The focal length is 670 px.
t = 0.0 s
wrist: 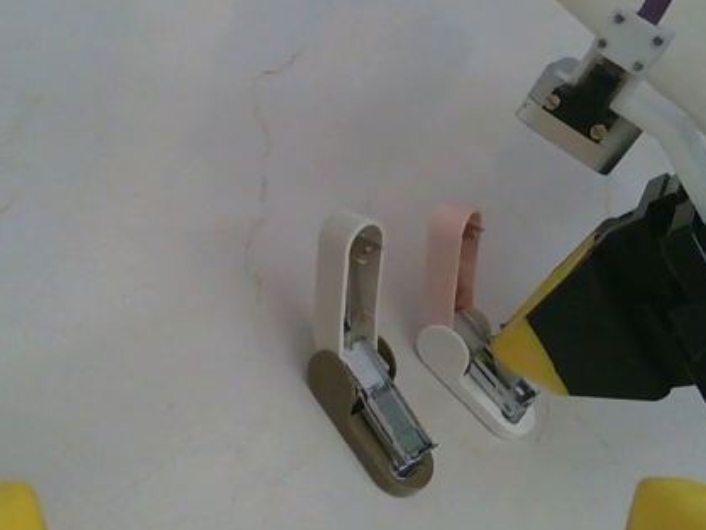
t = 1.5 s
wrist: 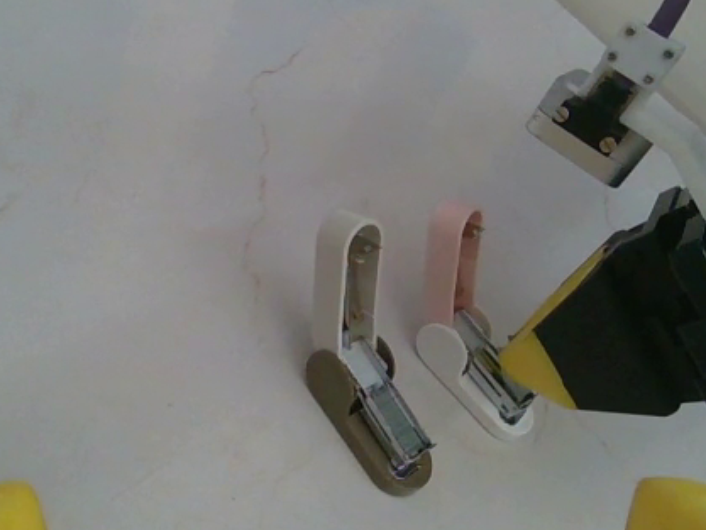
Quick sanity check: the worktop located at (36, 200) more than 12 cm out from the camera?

Yes

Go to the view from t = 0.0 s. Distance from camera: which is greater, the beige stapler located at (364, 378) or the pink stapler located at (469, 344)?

pink stapler

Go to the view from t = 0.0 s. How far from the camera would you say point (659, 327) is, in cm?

24

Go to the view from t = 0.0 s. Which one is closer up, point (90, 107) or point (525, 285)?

point (90, 107)

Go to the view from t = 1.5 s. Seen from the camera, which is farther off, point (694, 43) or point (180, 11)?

point (694, 43)

